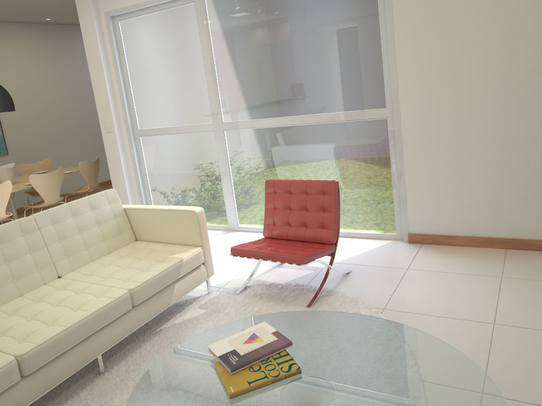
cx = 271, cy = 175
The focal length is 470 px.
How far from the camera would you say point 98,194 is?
154 inches

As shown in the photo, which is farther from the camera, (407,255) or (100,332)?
(407,255)

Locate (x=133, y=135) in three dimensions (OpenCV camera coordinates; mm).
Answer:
(-1733, -500, 5890)

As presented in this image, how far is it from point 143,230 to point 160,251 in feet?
1.29

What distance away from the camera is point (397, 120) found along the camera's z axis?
166 inches

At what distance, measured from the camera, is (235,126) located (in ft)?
16.8

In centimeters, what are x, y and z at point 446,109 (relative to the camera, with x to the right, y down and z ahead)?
(149, -56, 398)

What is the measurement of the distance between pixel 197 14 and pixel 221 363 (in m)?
3.94

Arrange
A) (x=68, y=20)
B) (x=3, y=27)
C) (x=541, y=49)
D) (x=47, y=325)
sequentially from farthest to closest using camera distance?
(x=68, y=20) → (x=3, y=27) → (x=541, y=49) → (x=47, y=325)

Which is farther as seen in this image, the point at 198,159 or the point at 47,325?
the point at 198,159

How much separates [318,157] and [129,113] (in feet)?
8.42

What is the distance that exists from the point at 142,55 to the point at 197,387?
4.41 m

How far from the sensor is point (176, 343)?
3.16 meters

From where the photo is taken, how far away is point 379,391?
6.06ft

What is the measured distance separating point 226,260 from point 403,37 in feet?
8.57

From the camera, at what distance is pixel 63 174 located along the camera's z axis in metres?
6.28

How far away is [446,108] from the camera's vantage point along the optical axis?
398cm

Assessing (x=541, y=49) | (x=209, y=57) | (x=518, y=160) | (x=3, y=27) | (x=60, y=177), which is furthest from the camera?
(x=3, y=27)

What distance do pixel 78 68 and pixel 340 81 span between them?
646cm

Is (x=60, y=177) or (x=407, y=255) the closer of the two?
(x=407, y=255)

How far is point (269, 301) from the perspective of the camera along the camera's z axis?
3608 millimetres

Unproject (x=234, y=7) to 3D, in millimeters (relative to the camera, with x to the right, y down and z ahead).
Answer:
(-372, -1729, 4810)

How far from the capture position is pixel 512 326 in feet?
9.44
